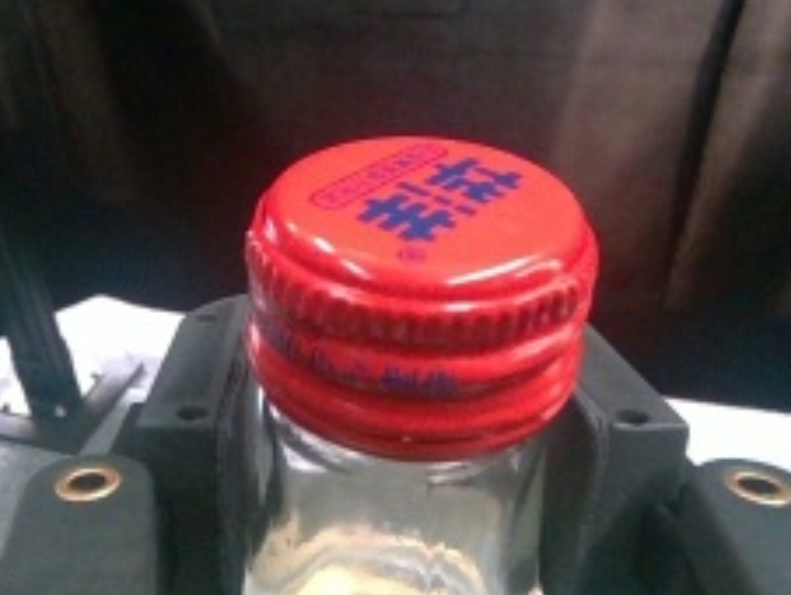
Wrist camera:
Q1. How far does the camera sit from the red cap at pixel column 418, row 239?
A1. 7.3 centimetres

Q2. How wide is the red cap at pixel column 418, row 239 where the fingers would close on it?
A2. 3.3 centimetres

